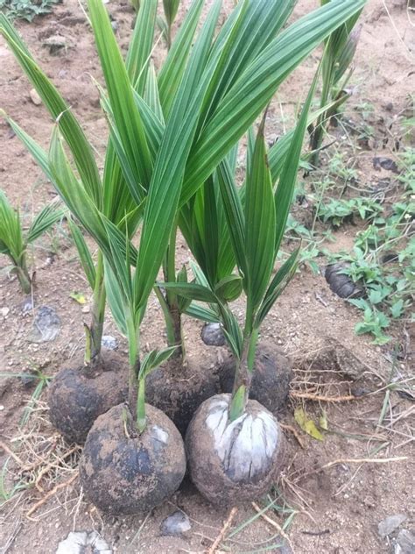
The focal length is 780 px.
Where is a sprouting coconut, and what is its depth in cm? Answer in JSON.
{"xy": [242, 421], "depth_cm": 137.2}
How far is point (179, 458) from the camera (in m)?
1.352
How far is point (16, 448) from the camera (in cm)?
155.4
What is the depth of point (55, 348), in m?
1.733
